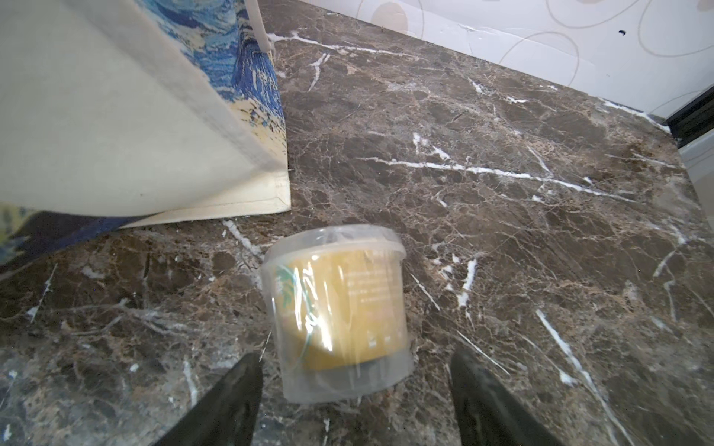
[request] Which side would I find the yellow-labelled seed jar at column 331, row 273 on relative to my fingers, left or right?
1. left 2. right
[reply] 1
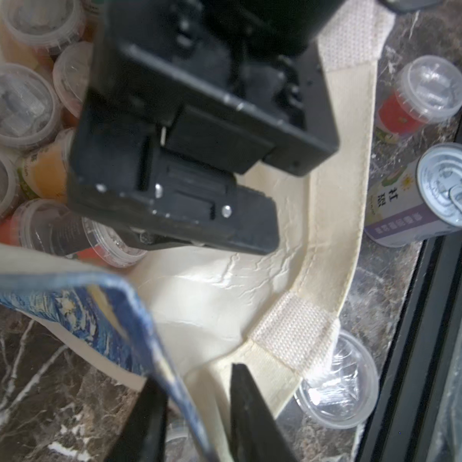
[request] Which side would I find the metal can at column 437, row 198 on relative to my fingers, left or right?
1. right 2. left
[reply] 1
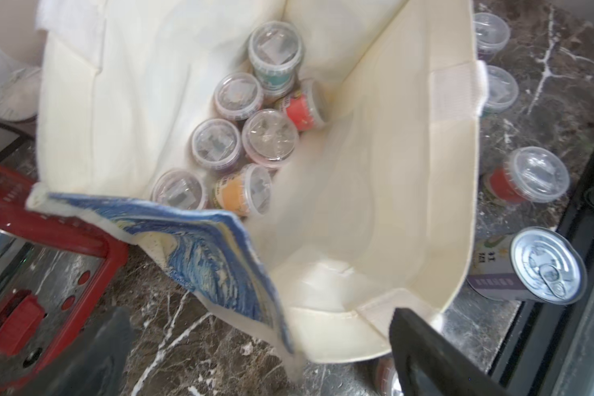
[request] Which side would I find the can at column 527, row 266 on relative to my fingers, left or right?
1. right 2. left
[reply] 1
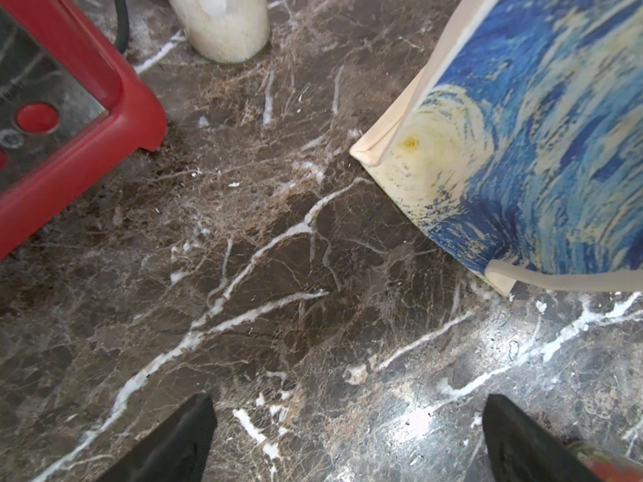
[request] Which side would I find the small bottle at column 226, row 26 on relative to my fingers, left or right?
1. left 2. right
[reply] 1
